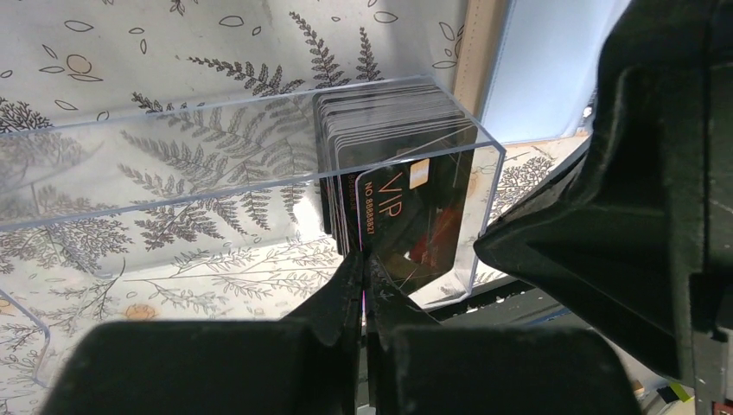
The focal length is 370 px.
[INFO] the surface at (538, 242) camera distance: 0.123 meters
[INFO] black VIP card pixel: (414, 216)
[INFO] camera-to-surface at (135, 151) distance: 0.163 meters
